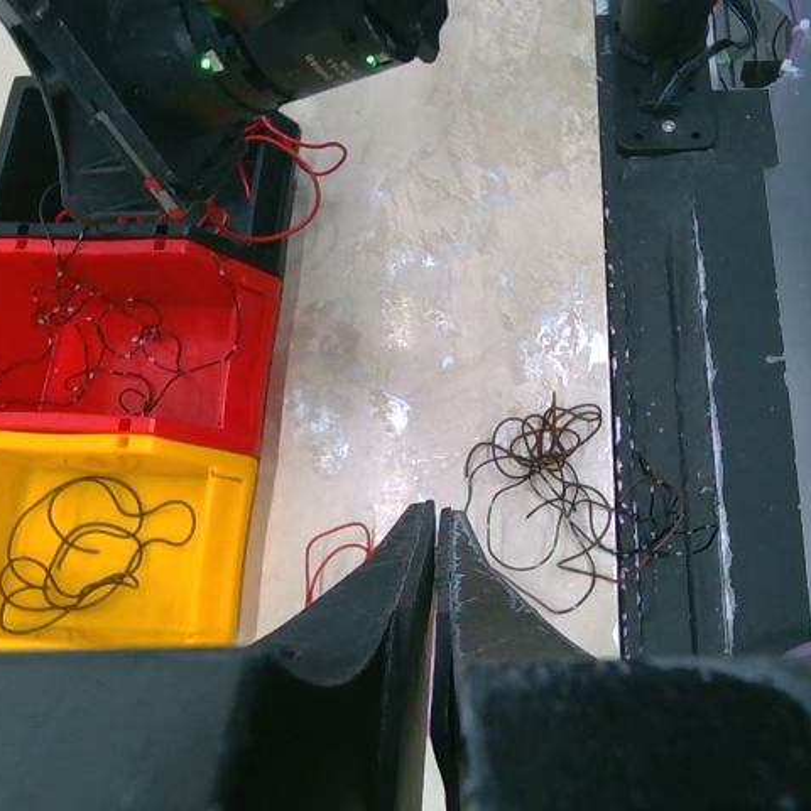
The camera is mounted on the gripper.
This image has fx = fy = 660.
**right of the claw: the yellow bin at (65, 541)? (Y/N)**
N

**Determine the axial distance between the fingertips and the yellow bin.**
0.139 m

